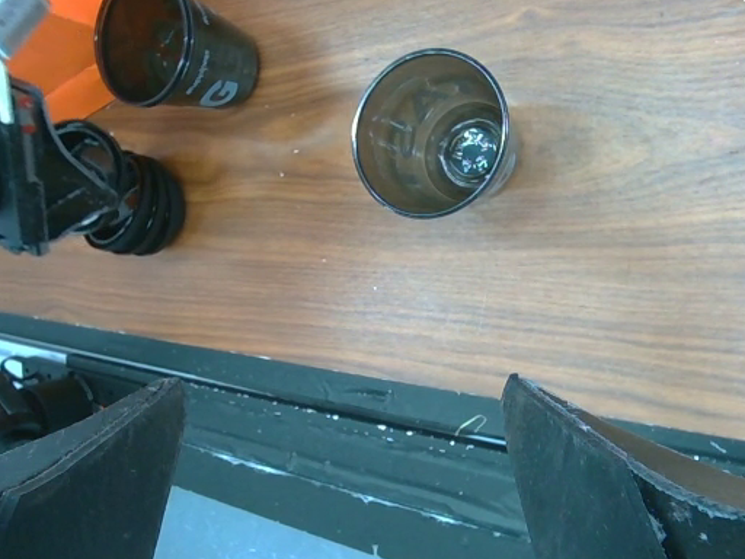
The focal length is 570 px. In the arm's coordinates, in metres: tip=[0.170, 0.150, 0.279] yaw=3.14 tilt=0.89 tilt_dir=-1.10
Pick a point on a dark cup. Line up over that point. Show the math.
Dark cup: pixel (165, 48)
Spot straight below the gripper: (542, 305)
Gap right in the picture ≈ -0.273 m
Gap up in the picture ≈ 0.193 m
Picture right, in the arm's axes = (cos(yaw), sin(yaw)) = (cos(3.14), sin(3.14)) = (-1.000, 0.002)
Picture up, in the arm's axes = (-sin(yaw), cos(yaw)) = (-0.002, -1.000)
Move = gap right * picture right + gap up * picture up = -0.273 * (-1.000, 0.002) + 0.193 * (-0.002, -1.000) = (0.273, -0.194) m
Goal = tip + move = (0.170, 0.150) + (0.273, -0.194) = (0.443, -0.044) m
Length of the move = sqrt(0.273^2 + (-0.194)^2) = 0.335 m
Lined up already (within 0.02 m)? 0.335 >= 0.02, so no
